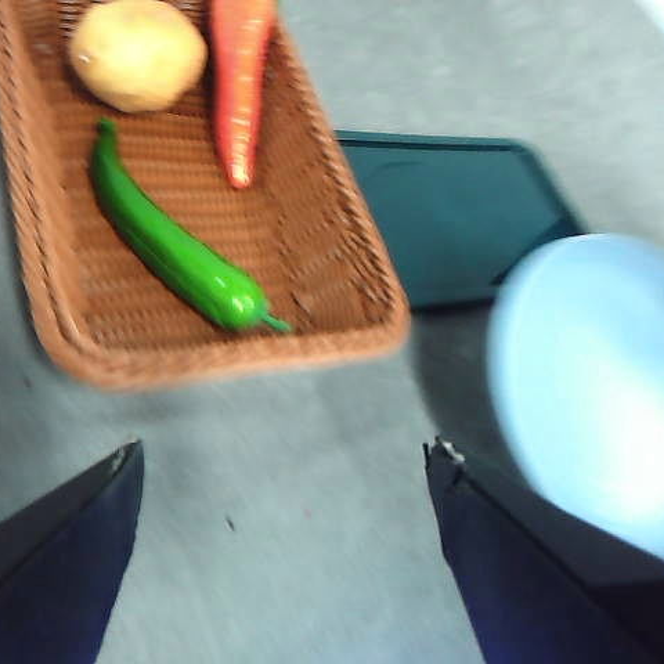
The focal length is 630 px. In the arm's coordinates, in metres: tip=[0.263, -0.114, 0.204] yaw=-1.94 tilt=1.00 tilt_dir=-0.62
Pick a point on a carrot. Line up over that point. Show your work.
Carrot: at (238, 83)
Where the gripper would land: (133, 621)
Offset right in the picture ≈ 0.016 m
Offset up in the picture ≈ 0.313 m
Picture right, in the arm's axes = (cos(yaw), sin(yaw)) = (cos(-1.94), sin(-1.94)) = (-0.361, -0.933)
Picture up, in the arm's axes = (-sin(yaw), cos(yaw)) = (0.933, -0.361)
Move = offset right × picture right + offset up × picture up = 0.016 × (-0.361, -0.933) + 0.313 × (0.933, -0.361) = (0.286, -0.128) m
New position = tip + move = (0.263, -0.114) + (0.286, -0.128) = (0.549, -0.242) m
Distance to move = √(0.286² + (-0.128)²) = 0.313 m
Lined up to begin with (within 0.02 m)? 0.313 ≥ 0.02, so no
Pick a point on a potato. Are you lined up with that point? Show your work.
Potato: at (137, 51)
Where the gripper would land: (133, 621)
Offset right in the picture ≈ -0.049 m
Offset up in the picture ≈ 0.292 m
Picture right, in the arm's axes = (cos(yaw), sin(yaw)) = (cos(-1.94), sin(-1.94)) = (-0.361, -0.933)
Picture up, in the arm's axes = (-sin(yaw), cos(yaw)) = (0.933, -0.361)
Move = offset right × picture right + offset up × picture up = -0.049 × (-0.361, -0.933) + 0.292 × (0.933, -0.361) = (0.290, -0.060) m
New position = tip + move = (0.263, -0.114) + (0.290, -0.060) = (0.553, -0.174) m
Distance to move = √(0.290² + (-0.060)²) = 0.296 m
Lined up (within 0.02 m)? 0.296 ≥ 0.02, so no
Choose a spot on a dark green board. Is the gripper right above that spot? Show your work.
Dark green board: at (451, 206)
Where the gripper would land: (133, 621)
Offset right in the picture ≈ 0.211 m
Offset up in the picture ≈ 0.316 m
Picture right, in the arm's axes = (cos(yaw), sin(yaw)) = (cos(-1.94), sin(-1.94)) = (-0.361, -0.933)
Picture up, in the arm's axes = (-sin(yaw), cos(yaw)) = (0.933, -0.361)
Move = offset right × picture right + offset up × picture up = 0.211 × (-0.361, -0.933) + 0.316 × (0.933, -0.361) = (0.219, -0.311) m
New position = tip + move = (0.263, -0.114) + (0.219, -0.311) = (0.482, -0.425) m
Distance to move = √(0.219² + (-0.311)²) = 0.380 m
Lined up (within 0.02 m)? 0.380 ≥ 0.02, so no
